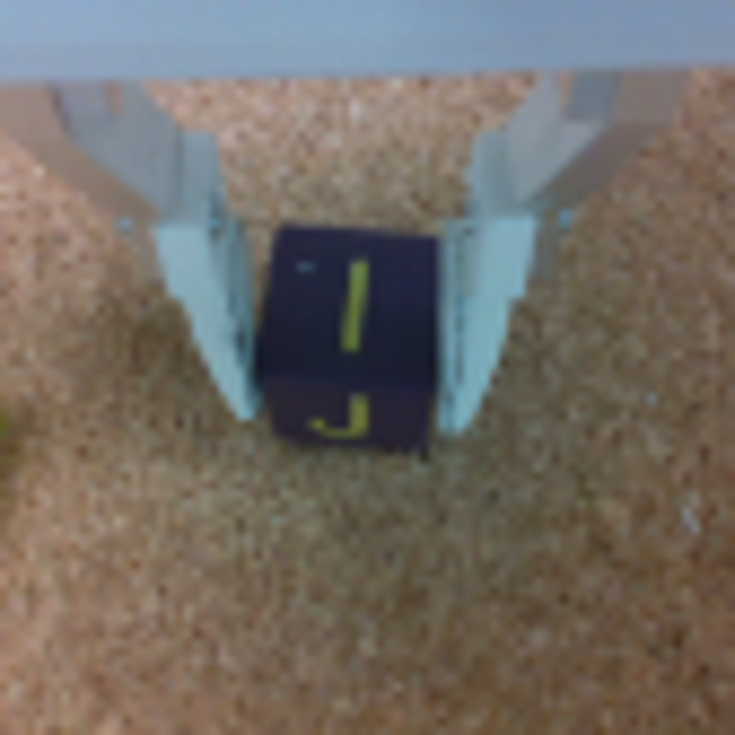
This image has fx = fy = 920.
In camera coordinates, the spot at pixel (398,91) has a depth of 246 mm.
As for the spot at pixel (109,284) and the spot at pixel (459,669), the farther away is the spot at pixel (109,284).
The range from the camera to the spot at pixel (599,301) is 221 mm.
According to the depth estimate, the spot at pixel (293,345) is 175 mm from the camera.
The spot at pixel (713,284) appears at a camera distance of 223 mm.
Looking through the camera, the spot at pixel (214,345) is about 168 mm away.
